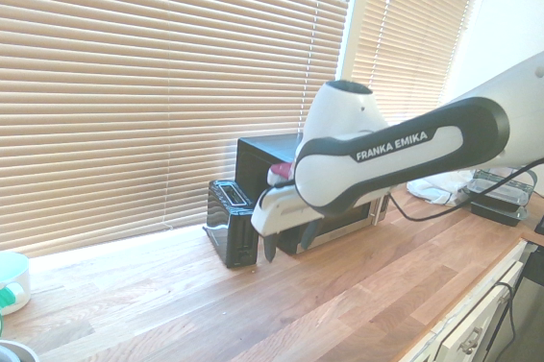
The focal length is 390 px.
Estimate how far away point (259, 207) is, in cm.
60.8
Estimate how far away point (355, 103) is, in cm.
51.8
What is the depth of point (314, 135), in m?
0.555
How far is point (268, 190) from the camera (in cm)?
58.2
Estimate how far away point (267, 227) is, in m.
0.616
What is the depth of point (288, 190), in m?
0.611
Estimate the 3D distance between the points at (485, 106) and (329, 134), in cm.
23.8
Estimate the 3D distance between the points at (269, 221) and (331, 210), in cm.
16.5
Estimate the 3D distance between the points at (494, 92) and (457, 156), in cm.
6.5
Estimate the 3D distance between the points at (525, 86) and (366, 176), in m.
0.168
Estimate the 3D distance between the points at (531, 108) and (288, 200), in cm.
35.4
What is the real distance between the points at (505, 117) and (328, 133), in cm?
25.0
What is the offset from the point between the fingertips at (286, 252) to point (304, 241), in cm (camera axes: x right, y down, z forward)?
3.4, -2.0, 1.6
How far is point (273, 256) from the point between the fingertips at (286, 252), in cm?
4.9
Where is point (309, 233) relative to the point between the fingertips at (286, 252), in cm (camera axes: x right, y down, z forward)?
4.3, -3.6, -0.1
